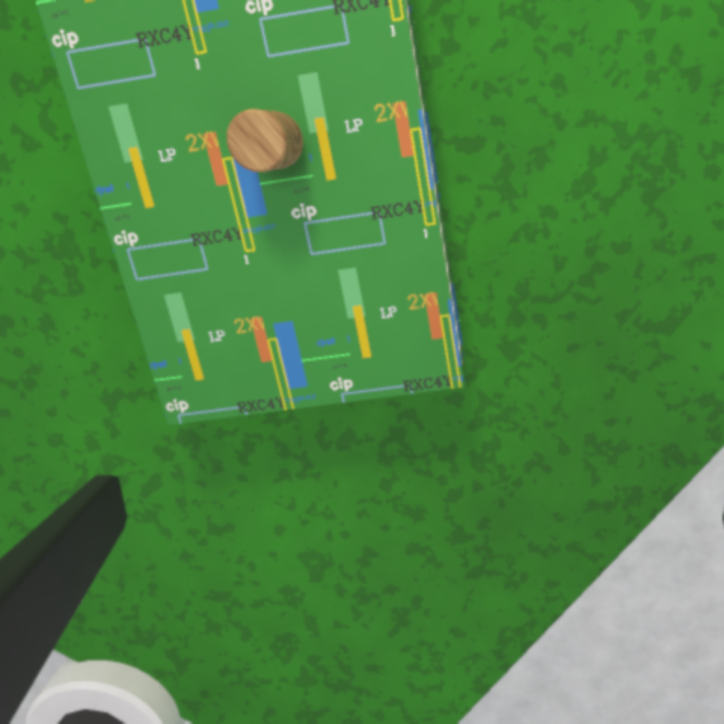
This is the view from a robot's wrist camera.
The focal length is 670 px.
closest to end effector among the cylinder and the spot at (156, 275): cylinder
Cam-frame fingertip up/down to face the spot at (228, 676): down
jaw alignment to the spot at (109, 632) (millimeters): left: 204, down: 255
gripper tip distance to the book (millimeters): 212
